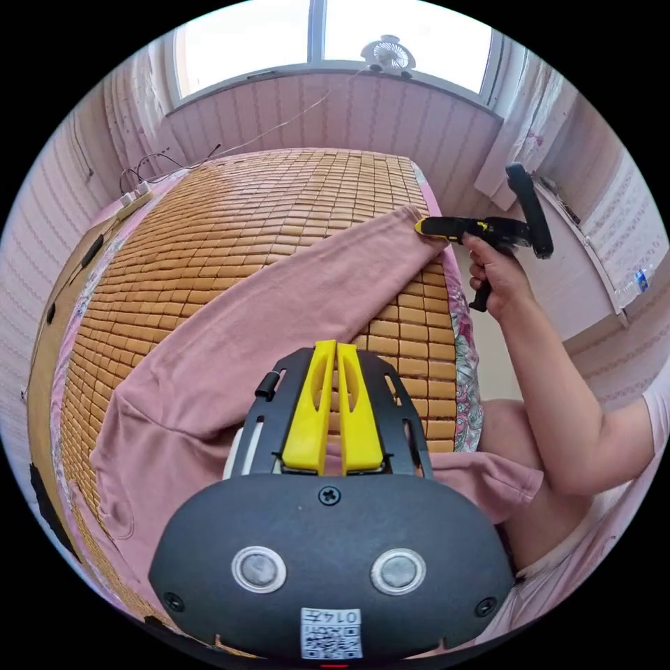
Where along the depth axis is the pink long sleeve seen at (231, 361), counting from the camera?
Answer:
About 20.9 cm
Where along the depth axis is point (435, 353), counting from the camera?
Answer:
About 25.6 cm
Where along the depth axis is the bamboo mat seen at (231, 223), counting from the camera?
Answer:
About 33.8 cm
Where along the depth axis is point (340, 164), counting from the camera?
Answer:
About 44.8 cm
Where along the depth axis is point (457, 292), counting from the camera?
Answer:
About 29.8 cm
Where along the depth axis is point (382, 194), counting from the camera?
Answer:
About 38.7 cm
